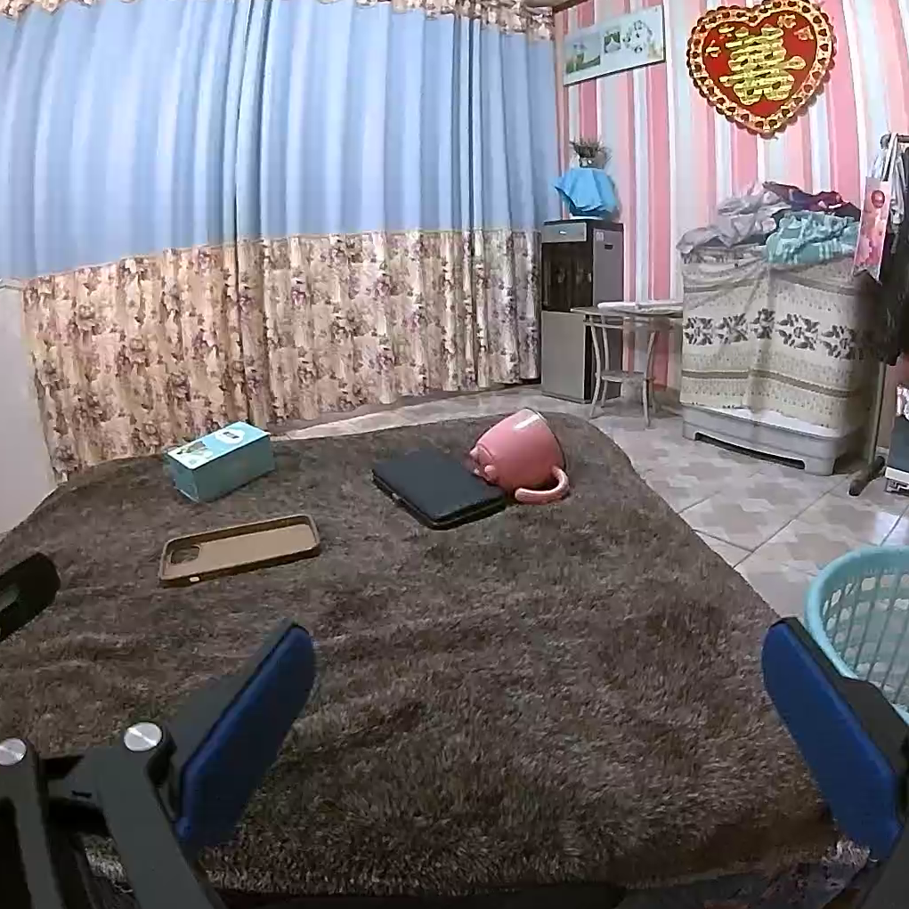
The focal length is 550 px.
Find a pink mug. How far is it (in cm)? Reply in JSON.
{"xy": [521, 453], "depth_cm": 52.6}
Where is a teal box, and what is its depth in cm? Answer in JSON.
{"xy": [229, 458], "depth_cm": 53.9}
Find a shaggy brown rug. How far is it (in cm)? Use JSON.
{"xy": [540, 699], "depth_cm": 28.7}
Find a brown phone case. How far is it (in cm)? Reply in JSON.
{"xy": [194, 558], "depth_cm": 41.9}
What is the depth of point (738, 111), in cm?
220.5
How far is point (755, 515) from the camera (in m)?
1.662
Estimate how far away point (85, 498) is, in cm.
50.1
